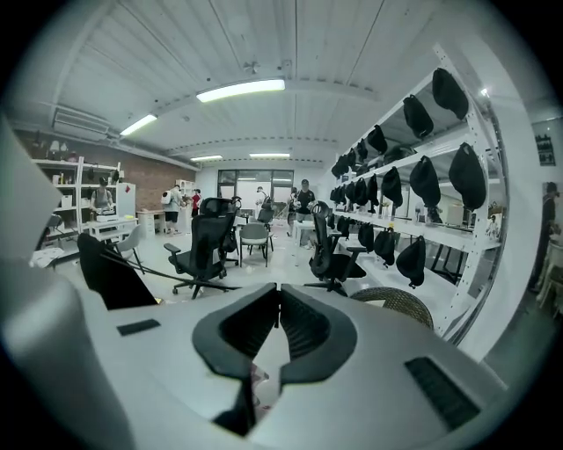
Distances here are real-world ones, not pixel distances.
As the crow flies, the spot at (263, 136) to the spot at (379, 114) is 9.1 feet.
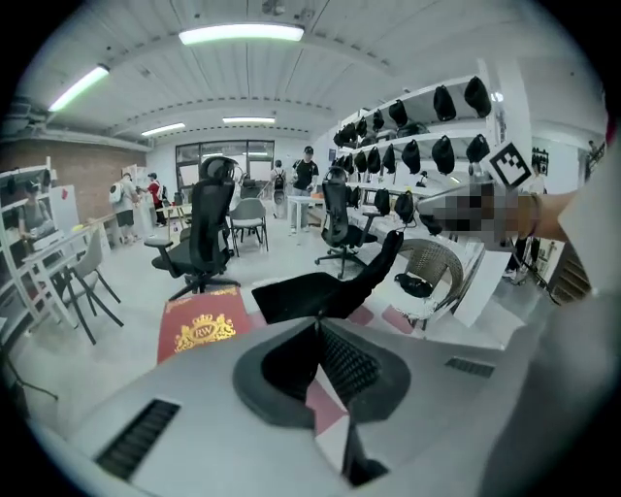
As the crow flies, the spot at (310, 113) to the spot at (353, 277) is 12.2 feet.
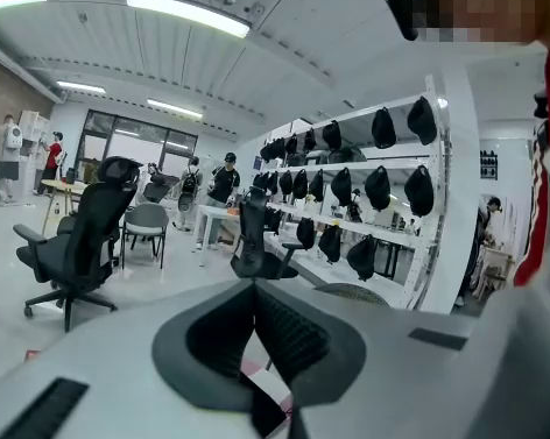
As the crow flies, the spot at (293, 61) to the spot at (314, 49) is 1.0 feet.
